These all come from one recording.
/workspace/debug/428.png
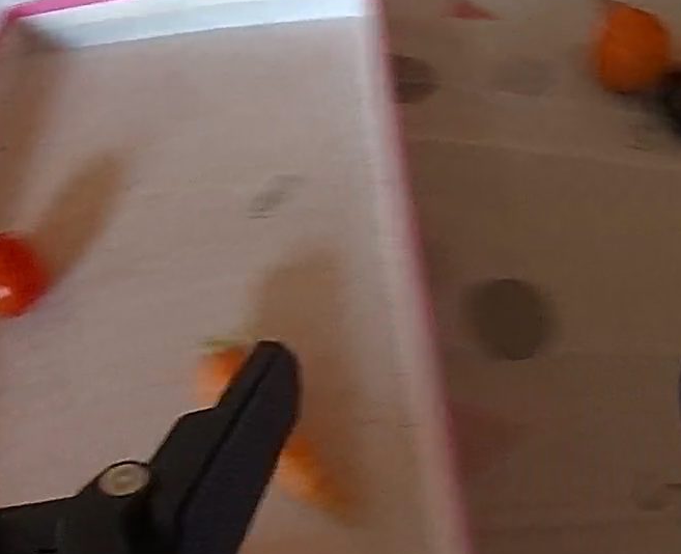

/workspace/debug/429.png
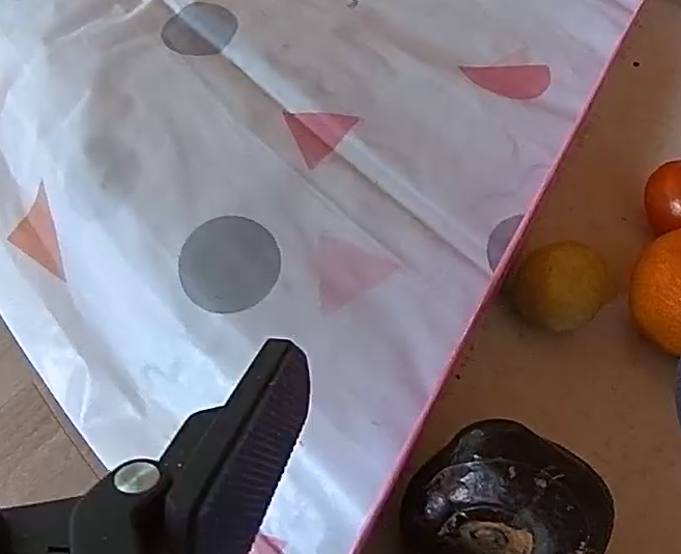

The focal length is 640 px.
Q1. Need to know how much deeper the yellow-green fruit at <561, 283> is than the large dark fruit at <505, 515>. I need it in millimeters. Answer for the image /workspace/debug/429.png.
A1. Estimated 37mm.

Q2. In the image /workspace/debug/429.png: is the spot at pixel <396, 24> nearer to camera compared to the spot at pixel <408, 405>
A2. No.

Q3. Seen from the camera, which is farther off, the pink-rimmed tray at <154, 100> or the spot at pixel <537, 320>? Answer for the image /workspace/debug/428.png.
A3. The more distant is the pink-rimmed tray at <154, 100>.

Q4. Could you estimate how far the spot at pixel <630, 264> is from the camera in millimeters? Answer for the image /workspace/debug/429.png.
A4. Roughly 194mm.

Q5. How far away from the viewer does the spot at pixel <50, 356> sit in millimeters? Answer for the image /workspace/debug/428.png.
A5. Looks like 209mm.

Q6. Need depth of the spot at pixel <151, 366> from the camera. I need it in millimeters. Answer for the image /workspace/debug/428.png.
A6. Maybe 206mm.

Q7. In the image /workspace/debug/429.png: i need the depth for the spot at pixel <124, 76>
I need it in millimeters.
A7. Estimated at 220mm.

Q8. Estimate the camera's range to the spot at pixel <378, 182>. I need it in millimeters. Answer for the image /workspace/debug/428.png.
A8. 236mm.

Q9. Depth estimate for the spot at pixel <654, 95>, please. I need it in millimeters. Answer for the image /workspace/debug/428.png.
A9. Close to 264mm.

